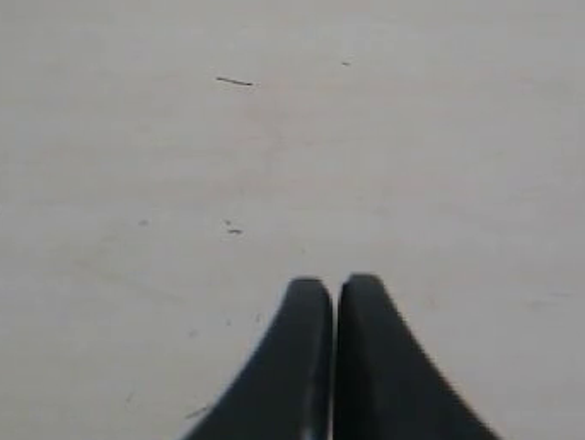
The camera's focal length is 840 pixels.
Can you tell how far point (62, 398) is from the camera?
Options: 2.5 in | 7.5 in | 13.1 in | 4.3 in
13.1 in
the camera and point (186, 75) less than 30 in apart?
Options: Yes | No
Yes
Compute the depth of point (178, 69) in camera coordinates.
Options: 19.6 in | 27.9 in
19.6 in
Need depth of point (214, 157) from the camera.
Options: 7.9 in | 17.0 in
17.0 in
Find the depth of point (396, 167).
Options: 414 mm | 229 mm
414 mm
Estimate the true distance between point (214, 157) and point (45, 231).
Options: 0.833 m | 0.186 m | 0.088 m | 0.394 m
0.088 m
